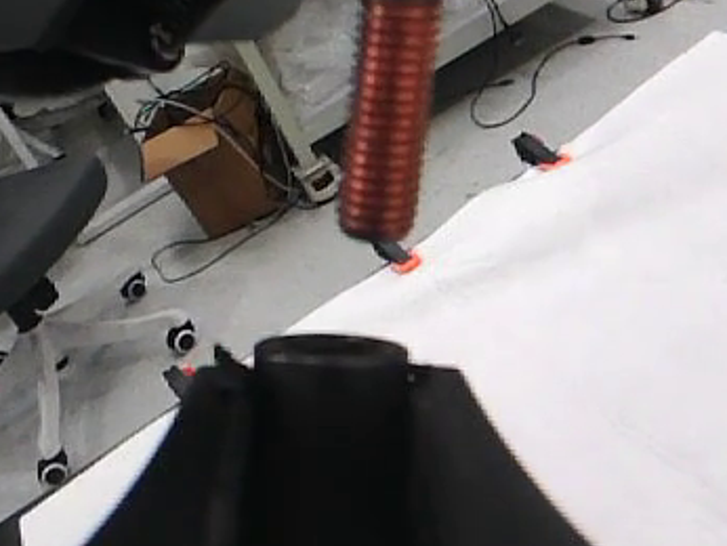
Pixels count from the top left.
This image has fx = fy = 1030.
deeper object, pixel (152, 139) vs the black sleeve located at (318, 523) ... pixel (152, 139)
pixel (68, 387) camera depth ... 2.3 metres
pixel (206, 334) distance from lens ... 2.3 metres
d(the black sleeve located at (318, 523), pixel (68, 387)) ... 2.3 metres
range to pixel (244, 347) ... 2.2 metres
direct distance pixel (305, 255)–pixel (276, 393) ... 2.2 metres
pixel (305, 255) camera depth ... 2.3 metres
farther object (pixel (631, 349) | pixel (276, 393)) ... pixel (631, 349)
